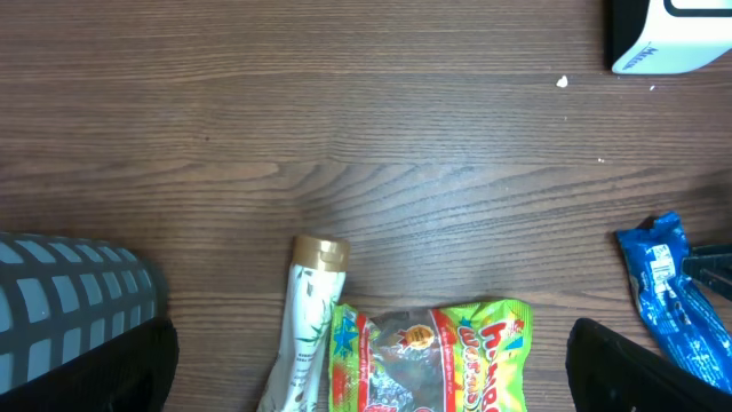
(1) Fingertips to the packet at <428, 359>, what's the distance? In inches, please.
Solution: About 9.3 in.
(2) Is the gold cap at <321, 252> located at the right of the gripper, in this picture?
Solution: No
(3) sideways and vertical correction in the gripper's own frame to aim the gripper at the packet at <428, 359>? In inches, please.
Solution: It's 2.0 in to the right and 6.9 in down in the gripper's frame.
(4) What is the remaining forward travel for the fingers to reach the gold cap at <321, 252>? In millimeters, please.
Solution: About 185 mm, forward only.
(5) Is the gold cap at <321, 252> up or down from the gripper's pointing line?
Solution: The gripper should go down.
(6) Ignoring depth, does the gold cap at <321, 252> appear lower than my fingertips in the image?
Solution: No.
